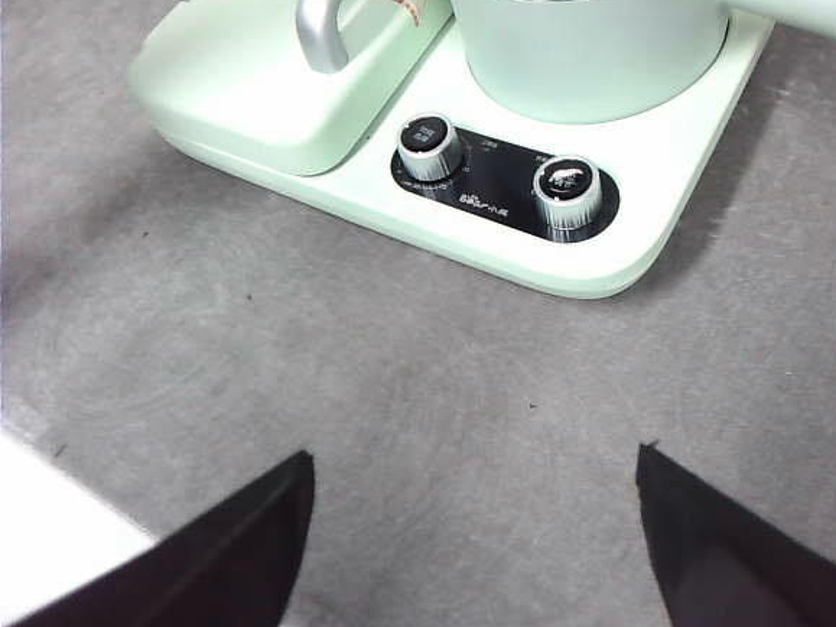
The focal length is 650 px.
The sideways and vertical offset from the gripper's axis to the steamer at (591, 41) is 0.056 m right and 0.081 m up.
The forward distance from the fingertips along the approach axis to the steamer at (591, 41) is 0.238 m.
